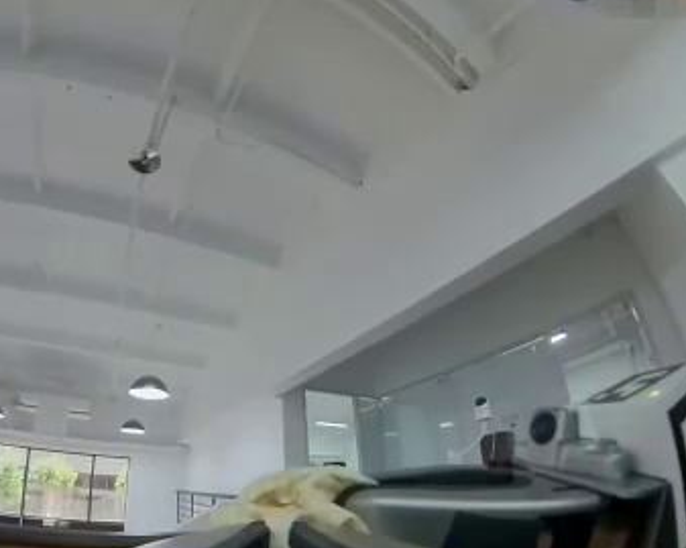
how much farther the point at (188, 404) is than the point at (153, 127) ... 3.91 m.
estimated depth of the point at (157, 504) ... 4.48 m.
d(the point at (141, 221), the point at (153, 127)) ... 1.70 m.
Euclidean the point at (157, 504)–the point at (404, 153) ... 7.47 m.
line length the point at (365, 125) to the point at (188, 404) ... 6.10 m.
